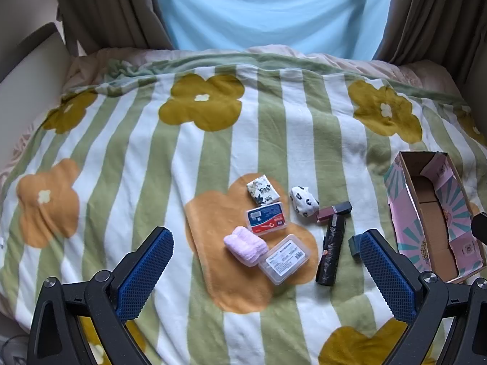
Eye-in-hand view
how wide the pink towel roll located at (246,246) is in cm? Answer in a sentence.
The pink towel roll located at (246,246) is roughly 7.1 cm across.

Kindly provide the distance between the pink towel roll located at (246,246) and the flowered blanket located at (123,170). Measure in cm. Answer in a sentence.
Taking depth into account, the pink towel roll located at (246,246) and the flowered blanket located at (123,170) are 36.2 cm apart.

distance from camera to the pink towel roll located at (246,246) in cm? Answer in a sentence.
The image puts the pink towel roll located at (246,246) at a depth of 38.9 cm.

Say the depth of the flowered blanket located at (123,170). Measure in cm. Answer in a sentence.
The estimated depth of the flowered blanket located at (123,170) from the camera is 47.8 cm.

